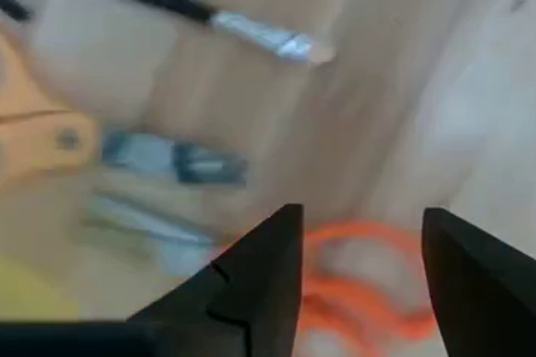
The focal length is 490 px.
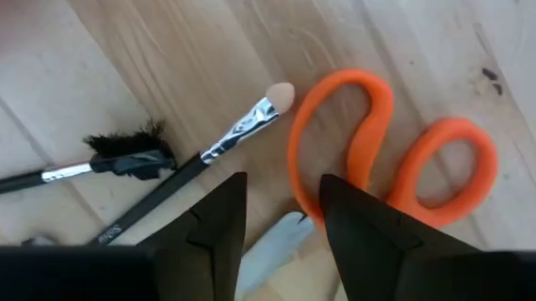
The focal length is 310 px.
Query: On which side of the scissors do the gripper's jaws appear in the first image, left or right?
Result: right
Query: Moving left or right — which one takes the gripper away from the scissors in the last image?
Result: left
